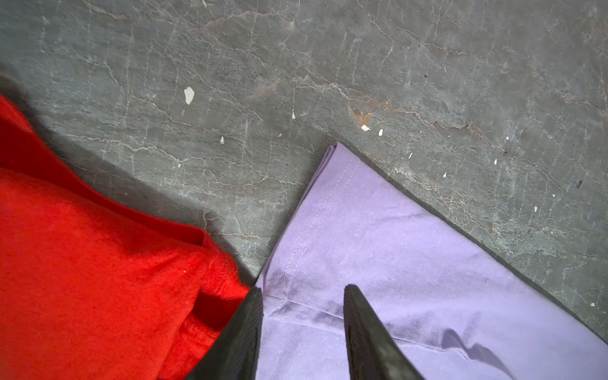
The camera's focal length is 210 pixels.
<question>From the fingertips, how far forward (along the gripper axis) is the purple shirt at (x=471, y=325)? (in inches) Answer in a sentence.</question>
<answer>The axial distance from the jaws to the purple shirt at (x=471, y=325) is 2.5 in.</answer>
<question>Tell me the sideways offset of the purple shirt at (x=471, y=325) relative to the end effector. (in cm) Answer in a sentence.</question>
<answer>Relative to the jaws, the side-to-side position of the purple shirt at (x=471, y=325) is 16.6 cm to the right.</answer>
